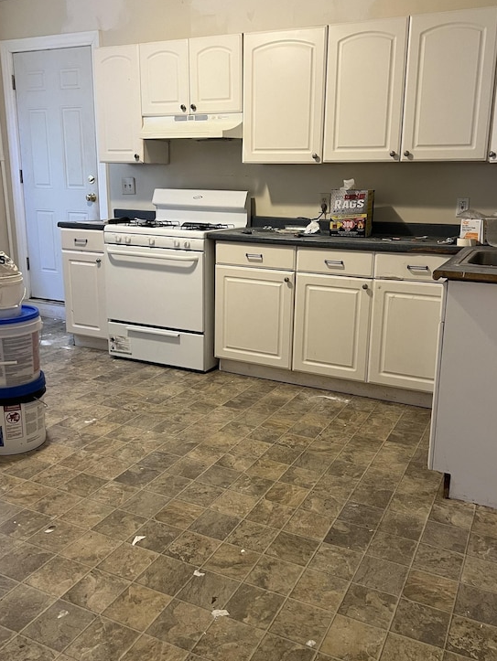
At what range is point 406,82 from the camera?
3011 millimetres

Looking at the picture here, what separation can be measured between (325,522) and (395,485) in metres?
0.42

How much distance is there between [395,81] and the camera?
119 inches

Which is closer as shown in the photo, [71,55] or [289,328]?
[289,328]

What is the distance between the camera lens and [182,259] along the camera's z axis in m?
3.51

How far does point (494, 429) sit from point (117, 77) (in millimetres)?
3281

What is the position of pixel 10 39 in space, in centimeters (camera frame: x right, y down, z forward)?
(-196, -240, 466)

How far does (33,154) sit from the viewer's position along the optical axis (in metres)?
4.82

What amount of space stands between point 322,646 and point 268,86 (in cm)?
295

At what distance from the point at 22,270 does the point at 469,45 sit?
13.1ft

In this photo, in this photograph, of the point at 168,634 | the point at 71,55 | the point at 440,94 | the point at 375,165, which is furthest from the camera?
the point at 71,55

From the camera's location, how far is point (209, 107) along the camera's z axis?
3.59 m

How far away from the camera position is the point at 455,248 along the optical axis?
9.46ft

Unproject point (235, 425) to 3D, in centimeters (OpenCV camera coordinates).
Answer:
(-6, 48, 290)

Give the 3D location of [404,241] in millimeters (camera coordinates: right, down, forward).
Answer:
(836, -477, 3022)

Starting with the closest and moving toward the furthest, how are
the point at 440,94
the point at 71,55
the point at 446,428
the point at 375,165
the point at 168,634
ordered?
the point at 168,634 < the point at 446,428 < the point at 440,94 < the point at 375,165 < the point at 71,55

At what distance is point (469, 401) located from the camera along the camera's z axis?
2.13m

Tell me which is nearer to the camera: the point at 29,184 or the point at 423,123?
the point at 423,123

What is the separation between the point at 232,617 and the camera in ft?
5.33

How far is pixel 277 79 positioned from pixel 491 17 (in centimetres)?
118

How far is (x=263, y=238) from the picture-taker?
334 cm

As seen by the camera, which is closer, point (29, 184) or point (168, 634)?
point (168, 634)

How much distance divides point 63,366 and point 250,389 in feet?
4.28
